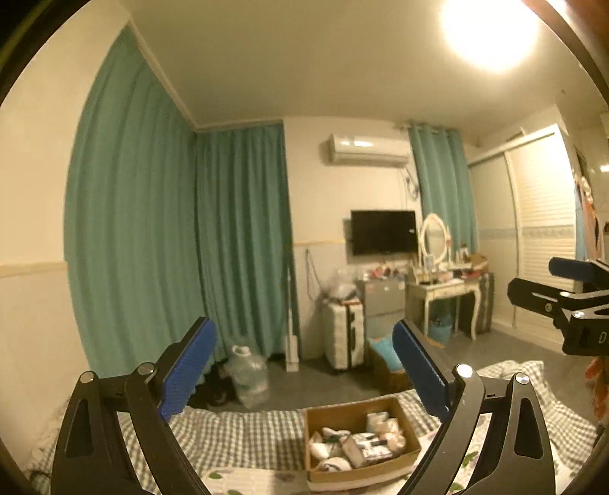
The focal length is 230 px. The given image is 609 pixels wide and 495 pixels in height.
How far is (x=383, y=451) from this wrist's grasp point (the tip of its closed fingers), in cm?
43.4

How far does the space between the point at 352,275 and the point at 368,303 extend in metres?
0.290

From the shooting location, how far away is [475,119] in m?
1.864

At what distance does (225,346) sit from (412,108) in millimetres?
3134

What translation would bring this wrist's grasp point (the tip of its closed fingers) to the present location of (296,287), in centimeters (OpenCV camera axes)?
(-6.0, 25.4, 207.9)

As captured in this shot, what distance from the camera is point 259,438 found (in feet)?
1.500

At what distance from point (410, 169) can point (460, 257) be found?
114.5cm

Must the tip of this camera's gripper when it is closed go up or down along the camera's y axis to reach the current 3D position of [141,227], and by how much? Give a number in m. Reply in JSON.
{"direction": "up", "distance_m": 0.202}

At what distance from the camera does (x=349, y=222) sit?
2.232m

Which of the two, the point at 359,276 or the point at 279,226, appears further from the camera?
the point at 279,226

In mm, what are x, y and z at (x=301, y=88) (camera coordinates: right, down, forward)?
(-10, -1472, 1684)

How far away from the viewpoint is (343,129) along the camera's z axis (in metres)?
2.236

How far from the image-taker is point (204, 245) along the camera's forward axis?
82.21 inches

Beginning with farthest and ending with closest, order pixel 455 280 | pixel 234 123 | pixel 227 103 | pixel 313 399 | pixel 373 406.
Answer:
1. pixel 234 123
2. pixel 455 280
3. pixel 227 103
4. pixel 313 399
5. pixel 373 406

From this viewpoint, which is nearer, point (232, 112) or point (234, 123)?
point (232, 112)

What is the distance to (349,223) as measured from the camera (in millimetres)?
2232

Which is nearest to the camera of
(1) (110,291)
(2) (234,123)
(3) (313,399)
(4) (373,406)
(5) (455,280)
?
(4) (373,406)

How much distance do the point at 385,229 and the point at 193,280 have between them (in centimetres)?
185.9

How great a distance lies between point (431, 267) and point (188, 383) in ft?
8.206

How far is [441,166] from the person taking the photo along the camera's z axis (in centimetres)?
224.2

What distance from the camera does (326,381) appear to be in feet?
5.834

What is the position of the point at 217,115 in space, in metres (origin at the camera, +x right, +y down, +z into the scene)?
(-0.863, -1.425, 1.961)

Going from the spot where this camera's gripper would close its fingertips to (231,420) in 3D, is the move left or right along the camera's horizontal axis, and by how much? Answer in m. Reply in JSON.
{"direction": "left", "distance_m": 0.201}

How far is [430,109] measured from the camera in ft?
6.196

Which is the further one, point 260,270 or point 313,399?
point 260,270

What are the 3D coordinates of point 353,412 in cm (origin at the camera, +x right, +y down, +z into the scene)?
(11.7, 36.3, 45.1)

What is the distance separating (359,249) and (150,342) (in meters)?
1.889
